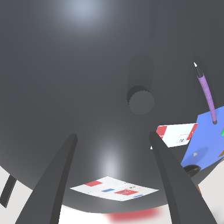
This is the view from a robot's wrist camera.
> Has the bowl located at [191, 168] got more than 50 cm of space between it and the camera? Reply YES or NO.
NO
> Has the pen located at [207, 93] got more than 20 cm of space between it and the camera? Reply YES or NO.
NO
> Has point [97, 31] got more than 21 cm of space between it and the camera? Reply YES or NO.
NO
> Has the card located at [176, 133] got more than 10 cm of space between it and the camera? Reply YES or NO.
YES
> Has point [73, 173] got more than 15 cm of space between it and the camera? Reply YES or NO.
YES
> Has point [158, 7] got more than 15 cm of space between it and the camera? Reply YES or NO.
NO
